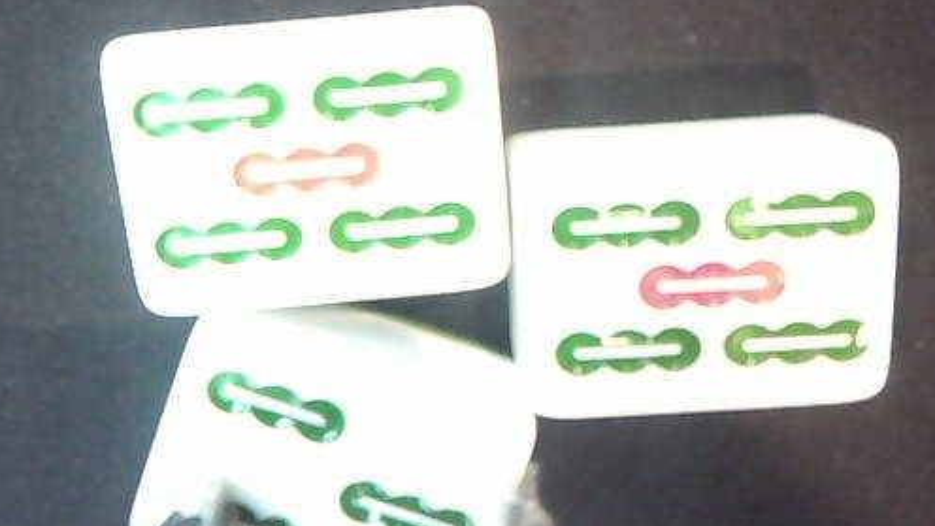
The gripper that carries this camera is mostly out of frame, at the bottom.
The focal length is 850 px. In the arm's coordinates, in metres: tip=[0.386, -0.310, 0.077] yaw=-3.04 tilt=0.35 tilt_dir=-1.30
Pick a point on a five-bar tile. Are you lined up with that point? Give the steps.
Five-bar tile: at (304, 159)
Going straight down, the gripper lands at: (371, 458)
Gap right in the picture ~ -0.008 m
Gap up in the picture ~ 0.038 m
Picture right, in the arm's axes = (cos(yaw), sin(yaw)) = (cos(-3.04), sin(-3.04)) = (-0.995, -0.101)
Picture up, in the arm's axes = (-sin(yaw), cos(yaw)) = (0.101, -0.995)
Move = gap right * picture right + gap up * picture up = -0.008 * (-0.995, -0.101) + 0.038 * (0.101, -0.995) = (0.012, -0.037) m
New position = tip + move = (0.386, -0.310) + (0.012, -0.037) = (0.398, -0.347) m
Distance to move = sqrt(0.012**2 + (-0.037)**2) = 0.039 m
Lined up (within 0.02 m)? 0.039 >= 0.02, so no
